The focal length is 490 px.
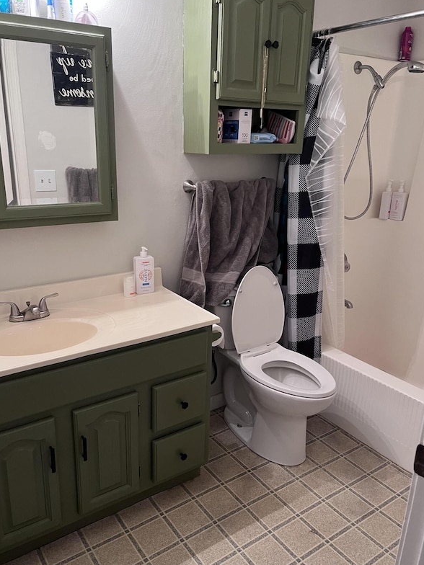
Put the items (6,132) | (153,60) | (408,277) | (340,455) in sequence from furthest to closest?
(408,277) → (340,455) → (153,60) → (6,132)

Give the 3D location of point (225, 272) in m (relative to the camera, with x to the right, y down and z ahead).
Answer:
(0.06, -0.05, 2.35)

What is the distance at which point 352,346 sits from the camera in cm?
309

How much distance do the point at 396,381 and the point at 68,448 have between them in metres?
1.53

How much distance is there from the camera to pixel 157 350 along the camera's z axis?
181 centimetres

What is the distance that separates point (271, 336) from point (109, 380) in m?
1.00

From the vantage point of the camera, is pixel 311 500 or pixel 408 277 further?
pixel 408 277

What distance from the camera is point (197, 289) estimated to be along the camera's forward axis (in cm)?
229

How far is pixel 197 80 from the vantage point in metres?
2.01

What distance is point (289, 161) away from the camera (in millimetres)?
2369

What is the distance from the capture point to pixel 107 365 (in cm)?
170

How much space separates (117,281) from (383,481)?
1494 millimetres

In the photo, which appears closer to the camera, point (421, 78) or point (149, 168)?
point (149, 168)

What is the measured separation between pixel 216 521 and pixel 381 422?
3.11ft

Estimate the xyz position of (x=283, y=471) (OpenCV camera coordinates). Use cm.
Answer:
(33, 87, 226)

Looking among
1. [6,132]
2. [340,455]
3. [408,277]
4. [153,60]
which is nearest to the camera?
[6,132]

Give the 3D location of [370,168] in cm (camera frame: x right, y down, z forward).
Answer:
(88, -64, 275)

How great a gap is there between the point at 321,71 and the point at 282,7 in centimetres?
33

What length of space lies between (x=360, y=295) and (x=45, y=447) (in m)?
2.06

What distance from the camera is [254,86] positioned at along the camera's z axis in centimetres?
203

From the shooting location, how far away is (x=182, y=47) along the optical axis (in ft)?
6.80

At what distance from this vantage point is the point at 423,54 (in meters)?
2.69

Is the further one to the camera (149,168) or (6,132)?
(149,168)
